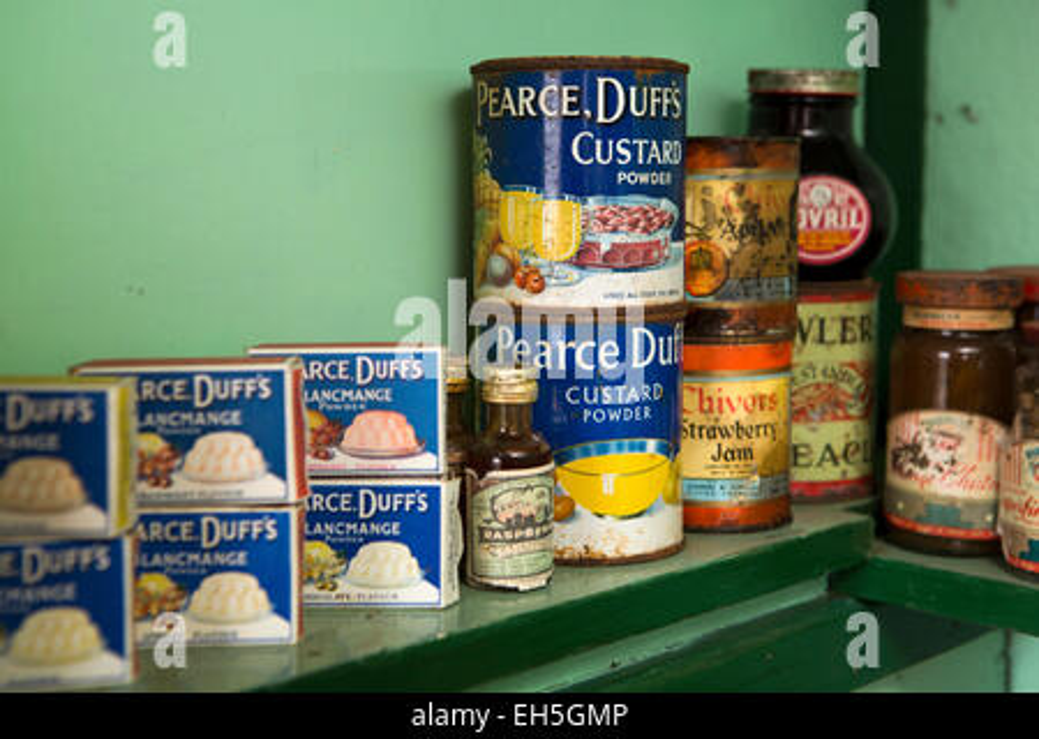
The true width of the jar of preserves at x=950, y=409 is 6.1 cm.
The jar of preserves at x=950, y=409 has a depth from the camera of 97.8 cm.
The actual length of the jar of preserves at x=950, y=409 is close to 14.0 cm.
The maximum extent of the pearce duff's blancmange box at x=215, y=430 is roughly 10.0 cm.
The camera's distance to the pearce duff's blancmange box at x=215, y=430 comes out to 79.5 cm.
